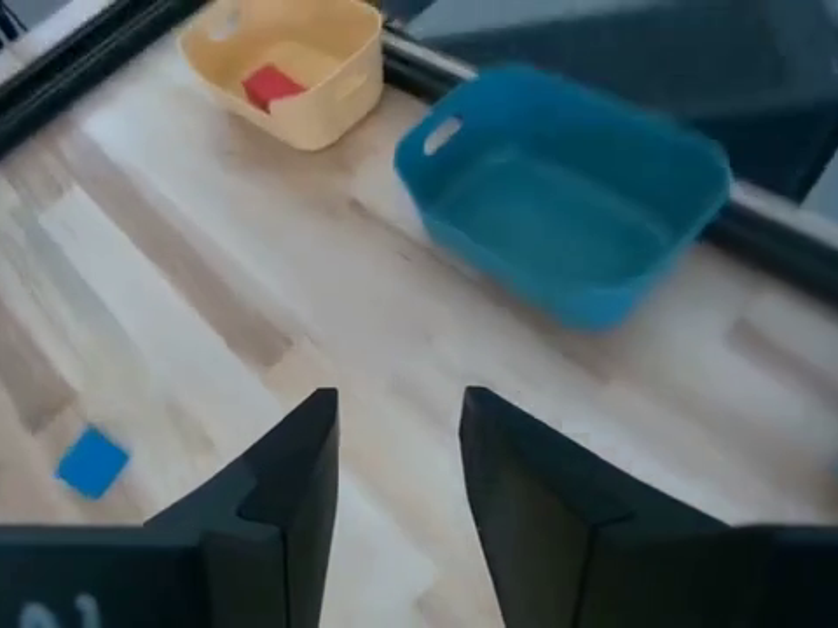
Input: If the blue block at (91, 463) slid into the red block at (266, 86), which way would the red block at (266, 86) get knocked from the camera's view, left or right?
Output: Right
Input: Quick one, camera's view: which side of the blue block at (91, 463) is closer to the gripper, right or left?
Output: Right
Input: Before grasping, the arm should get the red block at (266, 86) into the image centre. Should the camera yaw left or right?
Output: Left
